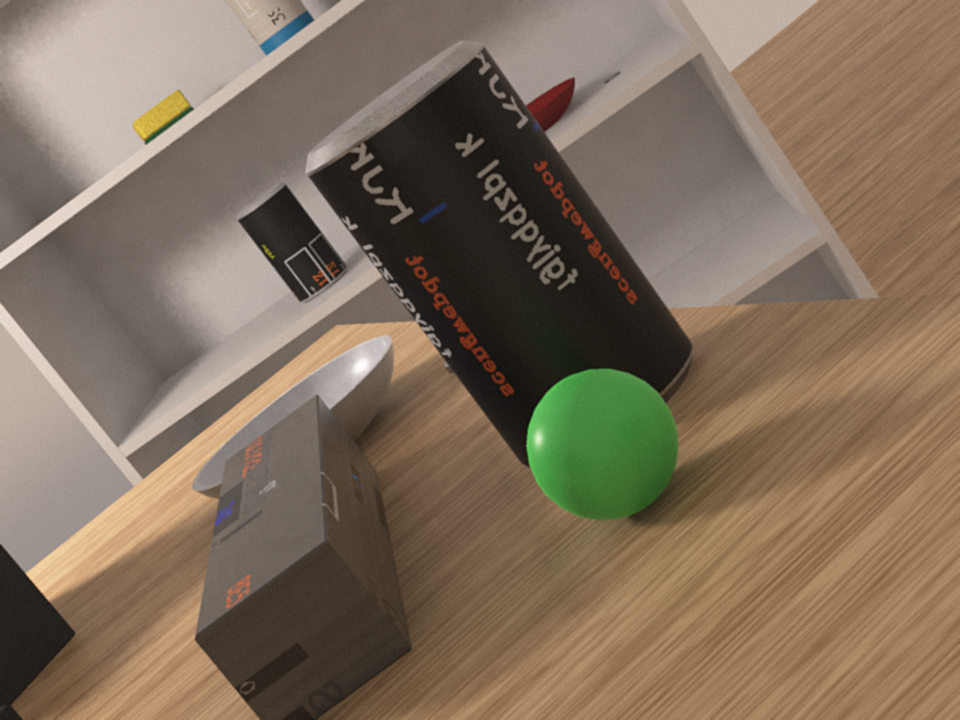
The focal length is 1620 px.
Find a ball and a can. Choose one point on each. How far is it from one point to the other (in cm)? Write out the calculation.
Ball: at (602, 444), depth ≈ 40.7 cm
Can: at (493, 241), depth ≈ 46.7 cm
Gap in the image plane ≈ 6.2 cm
Depth gap = 46.7 - 40.7 = 6.0 cm
Straight-line distance = sqrt(gap in the image plane^2 + depth gap^2) = sqrt(6.2^2 + 6.0^2) = 8.6 cm
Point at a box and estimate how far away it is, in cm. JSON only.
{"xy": [301, 571], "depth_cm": 43.9}
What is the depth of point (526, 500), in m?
0.495
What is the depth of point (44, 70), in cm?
189.7
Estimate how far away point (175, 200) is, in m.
1.936
